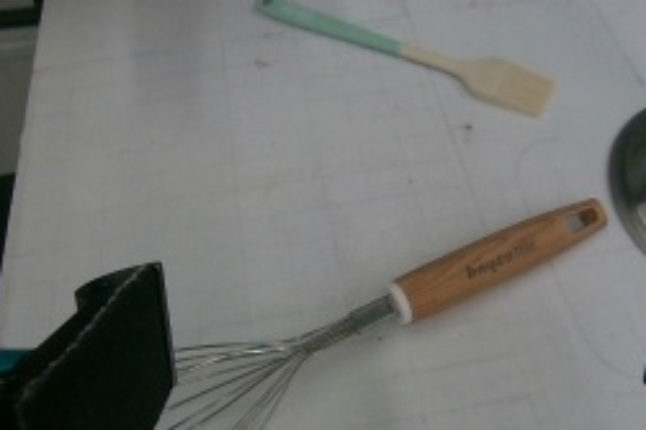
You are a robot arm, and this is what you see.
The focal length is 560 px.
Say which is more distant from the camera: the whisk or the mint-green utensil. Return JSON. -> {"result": "mint-green utensil"}
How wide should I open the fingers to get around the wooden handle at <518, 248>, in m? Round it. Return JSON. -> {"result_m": 0.02}
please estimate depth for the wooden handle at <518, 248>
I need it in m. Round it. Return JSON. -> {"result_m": 0.26}
